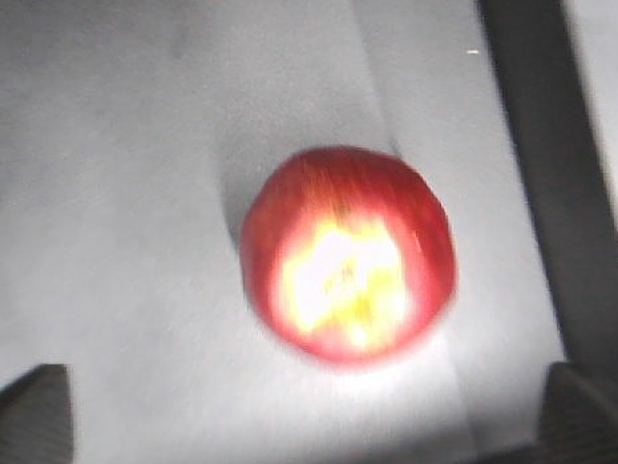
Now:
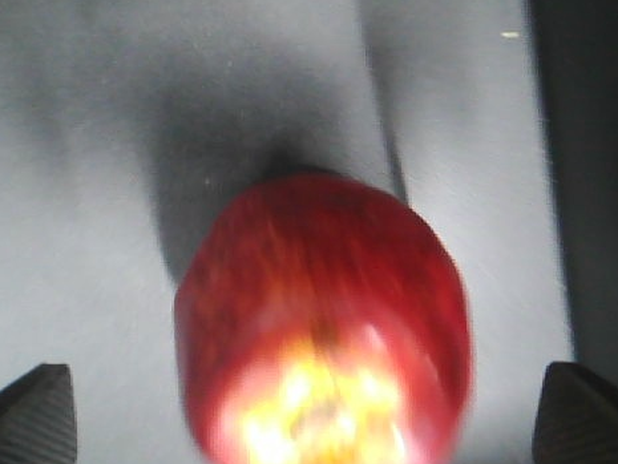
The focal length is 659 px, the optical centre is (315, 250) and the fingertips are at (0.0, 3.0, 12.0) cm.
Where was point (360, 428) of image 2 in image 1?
[371, 283]
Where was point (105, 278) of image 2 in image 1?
[184, 245]
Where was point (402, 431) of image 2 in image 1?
[400, 285]
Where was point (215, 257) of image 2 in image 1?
[269, 190]
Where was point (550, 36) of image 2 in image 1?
[500, 50]
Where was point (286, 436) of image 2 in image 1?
[321, 291]
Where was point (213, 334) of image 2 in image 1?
[270, 227]
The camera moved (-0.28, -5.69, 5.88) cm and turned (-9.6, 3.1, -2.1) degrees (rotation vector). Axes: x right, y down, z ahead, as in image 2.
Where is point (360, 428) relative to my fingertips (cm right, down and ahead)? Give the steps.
In image 1: (371, 283)
Lens distortion: small
With the camera's turn undone = (371, 283) rotated by (9.6, -3.1, 2.1) degrees = (336, 174)
Parallax in y = 174 - 428 = -254 px
Pixels from centre = 174 - 250 = -76 px
Depth = (focal length * move down - pixels from centre * move ahead) / parallax = (659 * (-5.69) - (-76) * 5.88) / (-254) = (-3749.71 - (-446.88)) / (-254) = -3302.83 / (-254) = 13.0 cm
Right of the camera = (x - centre x) * depth / focal length = (360 - 315) * 13.0 / 659 = 0.9 cm
Down from the camera = (y - centre y) * depth / focal length = (428 - 250) * 13.0 / 659 = 3.5 cm
From the fingertips = (right, down, depth) - fingertips = (0.9, 3.5, 13.0) - (0.0, 3.0, 12.0) = (0.9, 0.5, 1.0) cm
Would the fingertips close on that exact spot? maybe
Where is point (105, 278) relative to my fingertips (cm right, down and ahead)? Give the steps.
In image 1: (184, 245)
Lens distortion: small
With the camera's turn undone = (184, 245) rotated by (9.6, -3.1, 2.1) degrees = (146, 127)
Parallax in y = 127 - 278 = -151 px
Pixels from centre = 127 - 250 = -123 px
Depth = (focal length * move down - pixels from centre * move ahead) / parallax = (659 * (-5.69) - (-123) * 5.88) / (-151) = (-3749.71 - (-723.24)) / (-151) = -3026.47 / (-151) = 20.0 cm
Right of the camera = (x - centre x) * depth / focal length = (105 - 315) * 20.0 / 659 = -6.4 cm
Down from the camera = (y - centre y) * depth / focal length = (278 - 250) * 20.0 / 659 = 0.8 cm
From the fingertips = (right, down, depth) - fingertips = (-6.4, 0.8, 20.0) - (0.0, 3.0, 12.0) = (-6.4, -2.2, 8.0) cm
Would the fingertips close on that exact spot? no
